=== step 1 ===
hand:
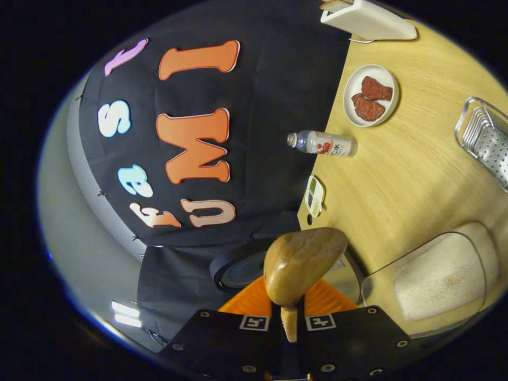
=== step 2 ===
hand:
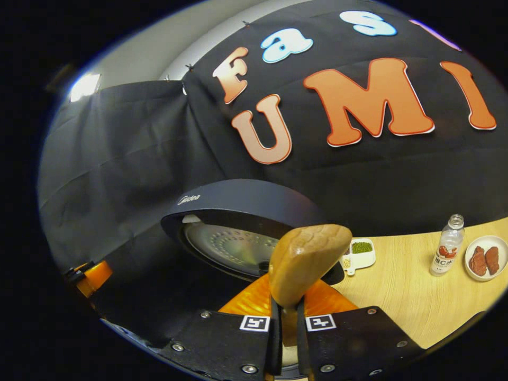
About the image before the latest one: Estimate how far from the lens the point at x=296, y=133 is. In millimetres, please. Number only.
398
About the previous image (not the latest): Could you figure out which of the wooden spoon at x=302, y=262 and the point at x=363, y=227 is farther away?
point at x=363, y=227
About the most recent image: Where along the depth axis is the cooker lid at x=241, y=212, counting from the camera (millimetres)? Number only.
104
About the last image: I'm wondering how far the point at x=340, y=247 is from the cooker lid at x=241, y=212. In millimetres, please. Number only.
61
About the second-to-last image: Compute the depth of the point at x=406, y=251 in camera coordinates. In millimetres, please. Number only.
212
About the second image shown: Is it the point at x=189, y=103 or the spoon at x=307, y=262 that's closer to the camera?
spoon at x=307, y=262
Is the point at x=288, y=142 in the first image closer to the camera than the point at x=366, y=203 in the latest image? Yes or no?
Yes.
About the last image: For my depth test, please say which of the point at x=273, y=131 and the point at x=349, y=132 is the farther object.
point at x=273, y=131
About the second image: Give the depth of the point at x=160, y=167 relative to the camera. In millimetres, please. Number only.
795
